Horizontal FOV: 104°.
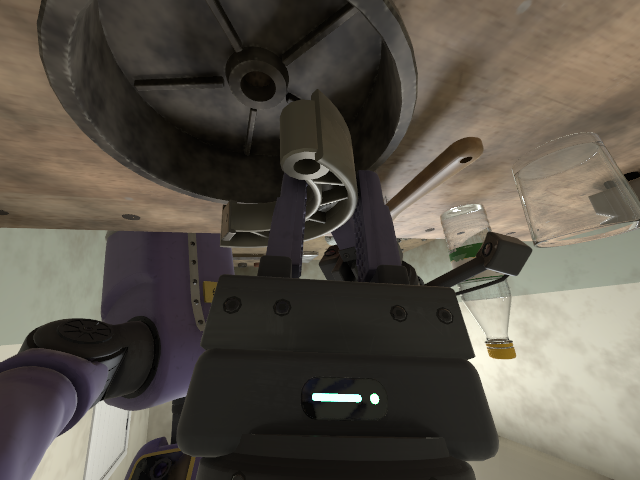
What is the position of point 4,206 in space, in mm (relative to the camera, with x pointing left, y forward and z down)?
(326, 260, -35)

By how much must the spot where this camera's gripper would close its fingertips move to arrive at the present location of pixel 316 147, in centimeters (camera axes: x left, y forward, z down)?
(0.7, -4.4, 0.0)

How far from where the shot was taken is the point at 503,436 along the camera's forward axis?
9.925ft

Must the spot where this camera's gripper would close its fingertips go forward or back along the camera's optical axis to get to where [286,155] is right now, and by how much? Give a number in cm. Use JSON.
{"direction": "back", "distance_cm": 4.2}

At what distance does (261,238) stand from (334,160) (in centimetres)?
9.7

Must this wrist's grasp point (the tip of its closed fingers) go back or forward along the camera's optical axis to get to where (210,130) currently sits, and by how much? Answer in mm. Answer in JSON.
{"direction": "forward", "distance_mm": 54}

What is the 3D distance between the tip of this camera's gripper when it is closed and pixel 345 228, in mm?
63

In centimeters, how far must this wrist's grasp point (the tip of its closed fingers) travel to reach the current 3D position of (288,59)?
6.9

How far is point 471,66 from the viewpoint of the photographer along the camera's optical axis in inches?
6.26

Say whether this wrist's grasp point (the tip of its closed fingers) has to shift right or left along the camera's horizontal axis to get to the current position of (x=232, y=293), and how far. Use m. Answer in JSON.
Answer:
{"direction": "left", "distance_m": 0.029}

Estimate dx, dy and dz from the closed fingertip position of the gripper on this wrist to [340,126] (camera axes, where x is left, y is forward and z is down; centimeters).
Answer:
(-0.2, -3.0, -1.4)

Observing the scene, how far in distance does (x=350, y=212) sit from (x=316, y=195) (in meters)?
0.019

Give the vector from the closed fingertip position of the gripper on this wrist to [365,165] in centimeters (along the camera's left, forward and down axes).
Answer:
(-2.5, 4.3, -2.0)

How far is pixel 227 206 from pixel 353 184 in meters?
0.092

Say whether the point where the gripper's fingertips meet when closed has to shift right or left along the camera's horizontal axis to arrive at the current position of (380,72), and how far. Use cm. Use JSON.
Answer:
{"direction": "right", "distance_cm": 2.9}

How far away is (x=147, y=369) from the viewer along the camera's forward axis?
34.0cm

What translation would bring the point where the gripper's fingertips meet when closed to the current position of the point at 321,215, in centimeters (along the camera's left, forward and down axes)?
(0.5, 2.0, 1.6)

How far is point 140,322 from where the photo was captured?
369 millimetres

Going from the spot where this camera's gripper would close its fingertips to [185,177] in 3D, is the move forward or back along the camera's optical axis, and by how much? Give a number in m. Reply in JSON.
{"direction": "forward", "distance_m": 0.045}

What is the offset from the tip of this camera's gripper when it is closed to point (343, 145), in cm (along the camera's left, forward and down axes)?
(-0.3, -3.2, -0.6)
